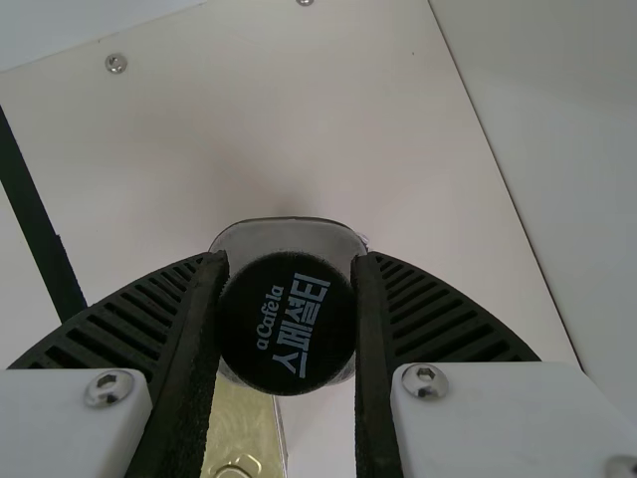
Q: What's the camera depth reading for the spot at column 341, row 316? Reply in plain English.
A: The distance between the lens and the spot at column 341, row 316 is 9.9 cm.
Q: Is it the spot at column 467, row 352 or the spot at column 417, row 281 that's closer to the camera? Reply in plain English.
A: In this photo, of the spot at column 467, row 352 and the spot at column 417, row 281, the one closer to the camera is the spot at column 467, row 352.
Q: please estimate depth for the spot at column 213, row 186
Reply in plain English.
A: From where the picture was taken, the spot at column 213, row 186 is about 26.8 cm away.
Q: Of the spot at column 409, row 393 and the spot at column 274, row 369, which lies nearer to the camera? Reply in plain English.
A: Of the spot at column 274, row 369 and the spot at column 409, row 393, the one nearer the lens is the spot at column 409, row 393.
Q: What is the distance between the camera and the spot at column 44, row 62? Reply in plain English.
A: Seen from the camera, the spot at column 44, row 62 lies at a depth of 26.2 cm.
